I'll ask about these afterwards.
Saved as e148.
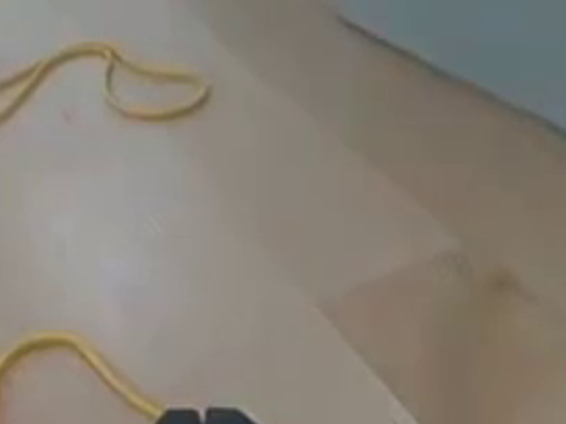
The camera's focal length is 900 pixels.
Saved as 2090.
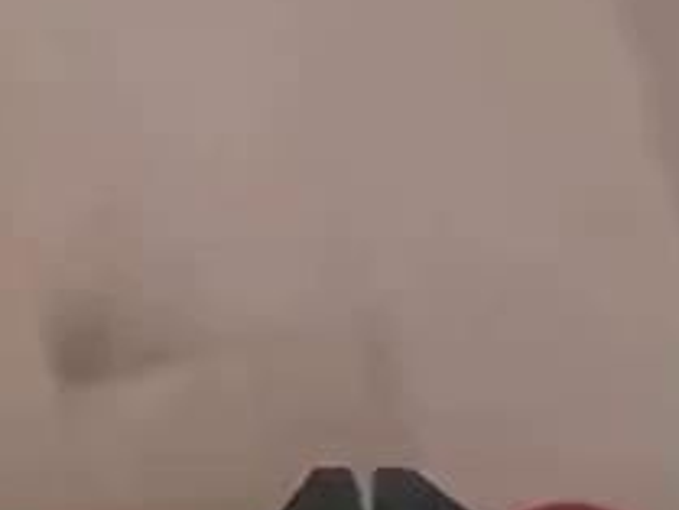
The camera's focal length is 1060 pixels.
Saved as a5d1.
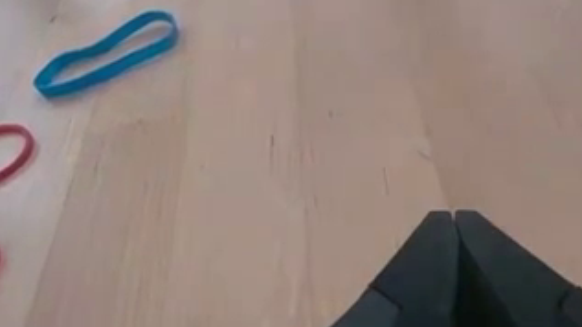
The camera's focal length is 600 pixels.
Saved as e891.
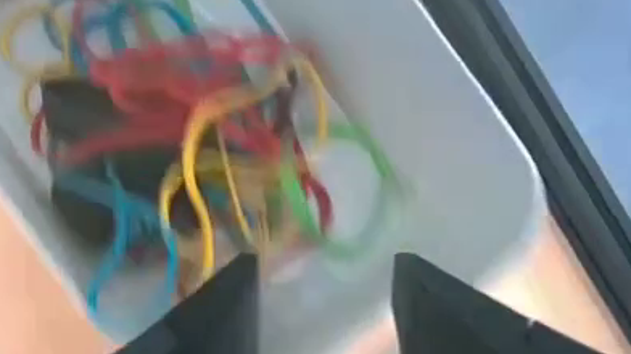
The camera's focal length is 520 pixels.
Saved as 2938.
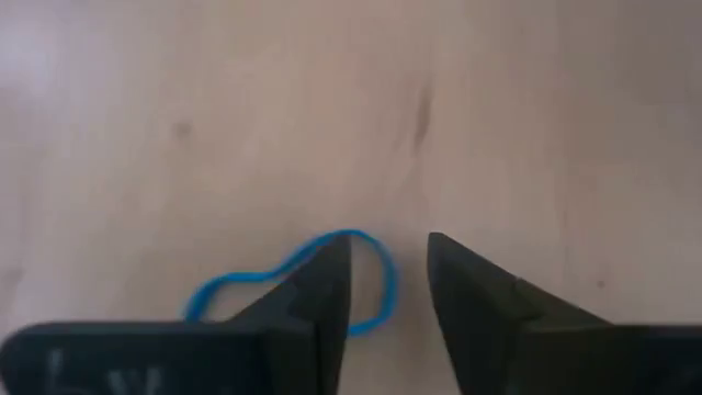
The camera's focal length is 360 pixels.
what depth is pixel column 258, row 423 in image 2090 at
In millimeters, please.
approximately 149 millimeters
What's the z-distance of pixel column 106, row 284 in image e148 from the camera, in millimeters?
approximately 268 millimeters
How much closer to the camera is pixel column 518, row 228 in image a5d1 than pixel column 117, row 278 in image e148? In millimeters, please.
94 millimeters
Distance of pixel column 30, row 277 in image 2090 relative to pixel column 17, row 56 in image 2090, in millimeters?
approximately 34 millimeters
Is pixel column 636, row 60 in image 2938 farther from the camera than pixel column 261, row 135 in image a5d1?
no
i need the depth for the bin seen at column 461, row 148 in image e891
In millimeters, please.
approximately 182 millimeters
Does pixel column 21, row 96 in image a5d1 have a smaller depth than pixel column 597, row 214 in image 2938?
no
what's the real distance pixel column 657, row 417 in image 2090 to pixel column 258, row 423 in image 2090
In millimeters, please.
approximately 57 millimeters
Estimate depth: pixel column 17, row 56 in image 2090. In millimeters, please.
approximately 160 millimeters
